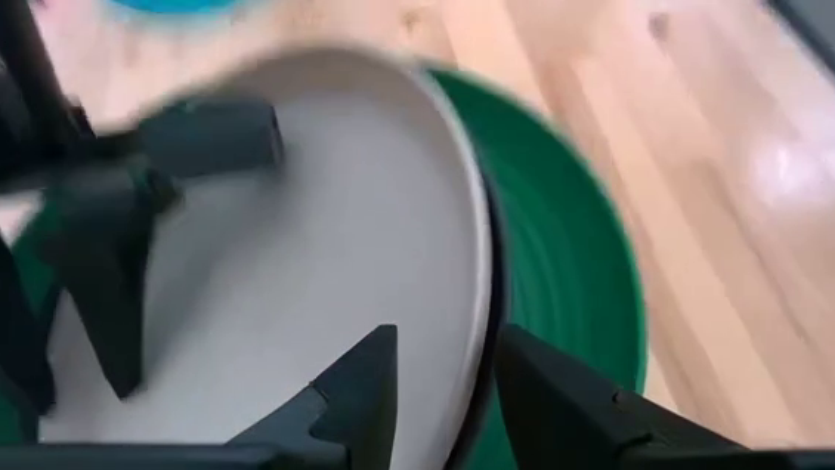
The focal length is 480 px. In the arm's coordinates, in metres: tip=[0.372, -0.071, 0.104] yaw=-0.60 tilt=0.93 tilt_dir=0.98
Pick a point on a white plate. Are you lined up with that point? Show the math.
White plate: pixel (318, 251)
Spot straight below the gripper: (431, 458)
Error right in the picture ≈ -0.040 m
Error up in the picture ≈ 0.051 m
Picture right, in the arm's axes = (cos(yaw), sin(yaw)) = (cos(-0.60), sin(-0.60)) = (0.825, -0.565)
Picture up, in the arm's axes = (-sin(yaw), cos(yaw)) = (0.565, 0.825)
Move = error right × picture right + error up × picture up = -0.040 × (0.825, -0.565) + 0.051 × (0.565, 0.825) = (-0.004, 0.065) m
New position = tip + move = (0.372, -0.071) + (-0.004, 0.065) = (0.368, -0.006) m
Distance to move = √((-0.004)² + 0.065²) = 0.065 m
Lined up (within 0.02 m)? 0.065 ≥ 0.02, so no
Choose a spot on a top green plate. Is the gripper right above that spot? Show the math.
Top green plate: pixel (571, 265)
Spot straight below the gripper: (431, 458)
Error right in the picture ≈ 0.055 m
Error up in the picture ≈ 0.062 m
Picture right, in the arm's axes = (cos(yaw), sin(yaw)) = (cos(-0.60), sin(-0.60)) = (0.825, -0.565)
Picture up, in the arm's axes = (-sin(yaw), cos(yaw)) = (0.565, 0.825)
Move = error right × picture right + error up × picture up = 0.055 × (0.825, -0.565) + 0.062 × (0.565, 0.825) = (0.080, 0.020) m
New position = tip + move = (0.372, -0.071) + (0.080, 0.020) = (0.452, -0.051) m
Distance to move = √(0.080² + 0.020²) = 0.082 m
Lined up (within 0.02 m)? 0.082 ≥ 0.02, so no
